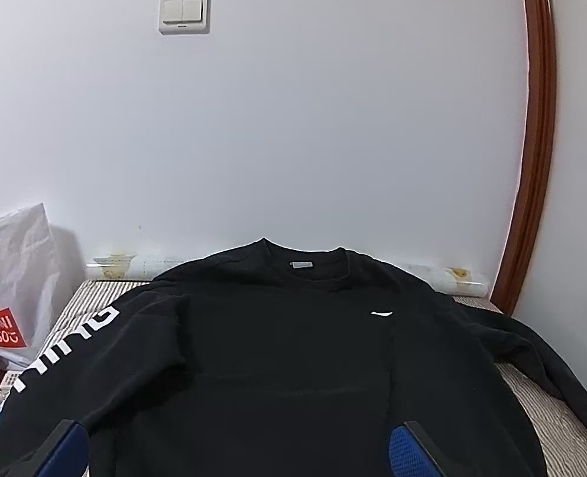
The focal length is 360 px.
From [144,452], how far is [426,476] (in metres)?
0.303

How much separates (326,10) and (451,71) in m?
0.267

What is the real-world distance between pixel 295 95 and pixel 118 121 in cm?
30.8

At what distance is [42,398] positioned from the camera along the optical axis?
0.308m

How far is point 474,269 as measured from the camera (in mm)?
778

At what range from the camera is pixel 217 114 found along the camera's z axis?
0.592m

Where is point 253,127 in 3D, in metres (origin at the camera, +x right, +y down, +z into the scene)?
(-0.062, -0.194, 0.608)

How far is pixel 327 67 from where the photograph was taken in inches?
23.50

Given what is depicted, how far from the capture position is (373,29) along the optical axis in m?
0.589

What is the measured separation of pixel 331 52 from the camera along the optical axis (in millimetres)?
589

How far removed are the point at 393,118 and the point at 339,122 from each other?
10.9cm

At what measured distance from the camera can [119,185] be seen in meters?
0.596

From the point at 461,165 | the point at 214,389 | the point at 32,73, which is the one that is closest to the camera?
the point at 214,389

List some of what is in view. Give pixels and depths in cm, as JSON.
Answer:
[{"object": "black sweatshirt", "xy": [275, 417], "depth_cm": 35.5}, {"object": "double light switch", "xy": [184, 12], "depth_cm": 53.7}]

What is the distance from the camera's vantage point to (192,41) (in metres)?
0.551

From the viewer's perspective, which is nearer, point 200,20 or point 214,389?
point 214,389

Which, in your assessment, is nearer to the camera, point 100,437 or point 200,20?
point 100,437

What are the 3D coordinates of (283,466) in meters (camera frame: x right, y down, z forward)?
(-0.004, 0.211, 0.294)
